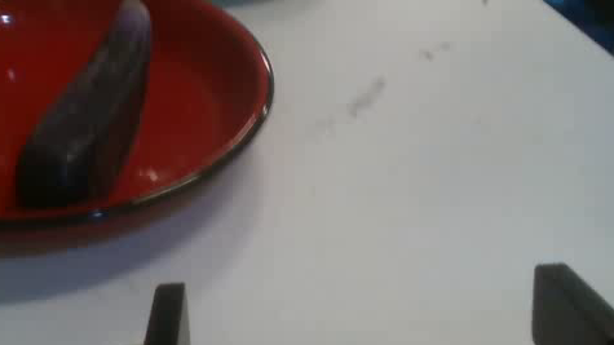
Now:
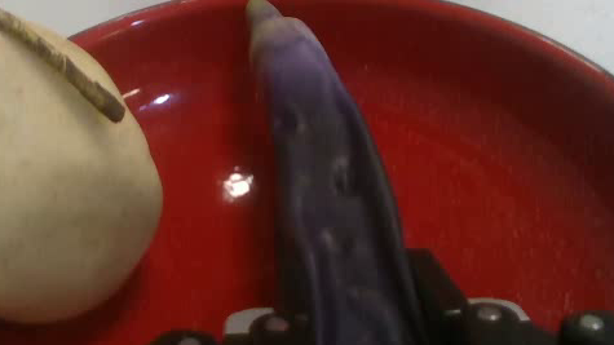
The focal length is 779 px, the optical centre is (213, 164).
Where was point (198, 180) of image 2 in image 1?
[29, 65]
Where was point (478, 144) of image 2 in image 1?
[190, 73]
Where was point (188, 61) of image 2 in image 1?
[46, 5]
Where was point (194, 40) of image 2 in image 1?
out of view
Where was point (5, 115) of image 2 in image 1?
out of view
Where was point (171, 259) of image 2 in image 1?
out of view
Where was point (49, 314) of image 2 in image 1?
out of view
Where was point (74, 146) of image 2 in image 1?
out of view
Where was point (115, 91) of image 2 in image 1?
out of view
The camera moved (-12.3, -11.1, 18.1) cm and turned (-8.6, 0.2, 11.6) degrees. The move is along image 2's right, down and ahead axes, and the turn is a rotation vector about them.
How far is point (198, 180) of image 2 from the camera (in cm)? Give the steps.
Match in image 1: (29, 65)
Lens distortion: small
Corrected for the turn = (29, 65) rotated by (8.6, -0.2, -11.6) degrees = (-8, -15)
Shift in x = -8 - 198 = -206 px
Pixels from centre = -8 - 213 = -221 px
Depth = (focal length · move right - pixels from centre · move ahead) / shift = (779 · (-12.3) - (-221) · 18.1) / (-206) = (-9581.7 - (-4000.1)) / (-206) = -5581.6 / (-206) = 27.1 cm
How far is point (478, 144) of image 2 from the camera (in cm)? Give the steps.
Match in image 1: (190, 73)
Lens distortion: small
Corrected for the turn = (190, 73) rotated by (8.6, -0.2, -11.6) degrees = (156, -41)
Shift in x = 156 - 478 = -322 px
Pixels from centre = 156 - 213 = -57 px
Depth = (focal length · move right - pixels from centre · move ahead) / shift = (779 · (-12.3) - (-57) · 18.1) / (-322) = (-9581.7 - (-1031.7)) / (-322) = -8550 / (-322) = 26.6 cm
